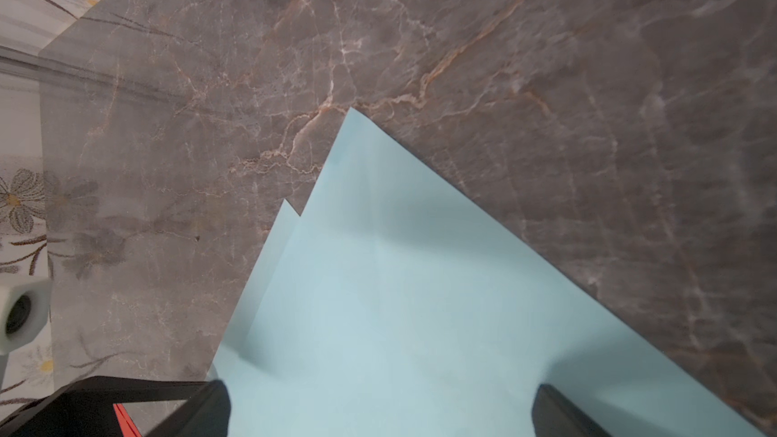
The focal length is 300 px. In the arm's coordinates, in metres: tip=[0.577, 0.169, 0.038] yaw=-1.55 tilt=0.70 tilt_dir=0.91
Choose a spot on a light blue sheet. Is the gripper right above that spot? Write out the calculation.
Light blue sheet: at (415, 325)
Going straight down, the gripper lands at: (418, 366)
Offset right in the image ≈ -0.001 m
Offset up in the image ≈ 0.014 m
Image right, in the arm's axes = (cos(yaw), sin(yaw)) = (cos(-1.55), sin(-1.55)) = (0.021, -1.000)
Image up, in the arm's axes = (-sin(yaw), cos(yaw)) = (1.000, 0.021)
Move = offset right * image right + offset up * image up = -0.001 * (0.021, -1.000) + 0.014 * (1.000, 0.021) = (0.014, 0.001) m
New position = tip + move = (0.577, 0.169) + (0.014, 0.001) = (0.591, 0.170) m
Length of the move = sqrt(0.014^2 + 0.001^2) = 0.014 m
Lined up (within 0.02 m)? 0.014 < 0.02, so yes
